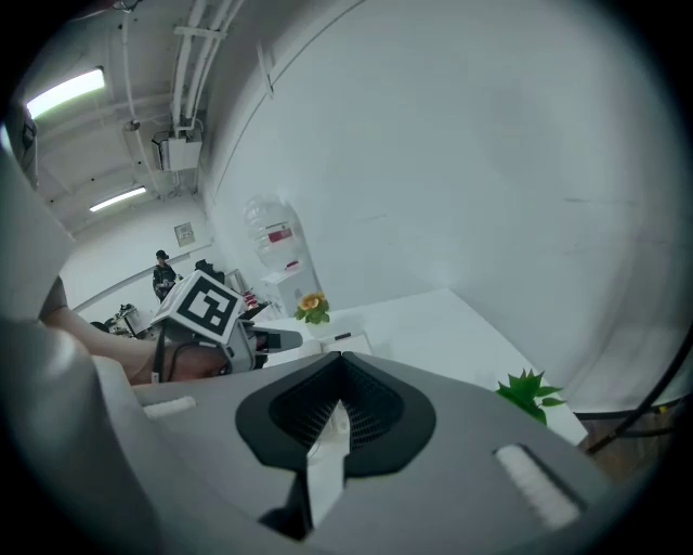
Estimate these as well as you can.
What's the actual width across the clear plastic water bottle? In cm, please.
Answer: 26.8 cm.
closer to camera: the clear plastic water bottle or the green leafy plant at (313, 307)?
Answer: The green leafy plant.
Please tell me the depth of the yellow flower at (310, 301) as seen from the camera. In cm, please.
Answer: 45.5 cm.
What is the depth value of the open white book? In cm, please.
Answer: 34.3 cm.
